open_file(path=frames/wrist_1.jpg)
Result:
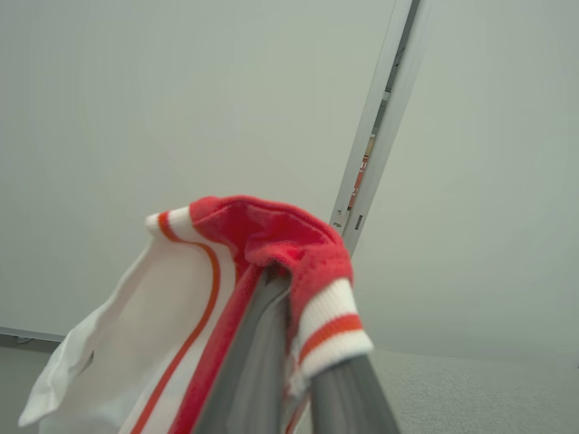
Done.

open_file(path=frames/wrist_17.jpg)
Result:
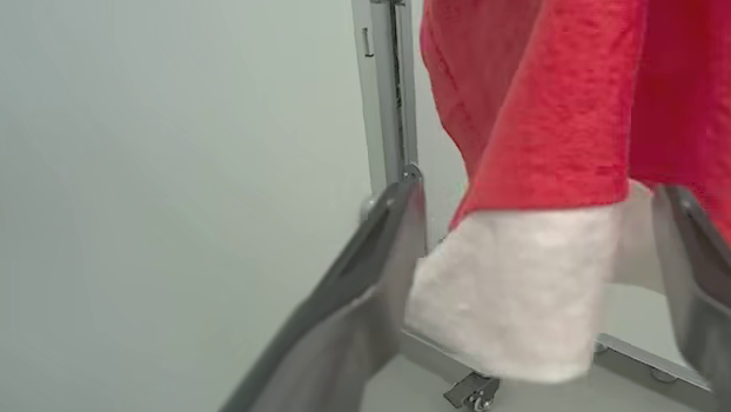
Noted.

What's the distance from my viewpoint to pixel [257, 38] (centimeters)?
around 61 cm
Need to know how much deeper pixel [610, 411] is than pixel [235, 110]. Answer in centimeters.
around 11 cm
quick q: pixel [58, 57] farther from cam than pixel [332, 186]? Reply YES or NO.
NO
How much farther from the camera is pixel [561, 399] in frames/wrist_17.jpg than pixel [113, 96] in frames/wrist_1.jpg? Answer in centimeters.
24 cm
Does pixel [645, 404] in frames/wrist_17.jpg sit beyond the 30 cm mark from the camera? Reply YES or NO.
YES
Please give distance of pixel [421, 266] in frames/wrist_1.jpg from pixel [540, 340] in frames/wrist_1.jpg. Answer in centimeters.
around 53 cm
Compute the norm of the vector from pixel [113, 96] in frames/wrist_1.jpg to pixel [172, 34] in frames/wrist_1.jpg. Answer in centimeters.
around 15 cm
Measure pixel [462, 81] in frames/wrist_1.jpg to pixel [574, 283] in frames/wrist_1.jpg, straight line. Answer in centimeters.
around 70 cm
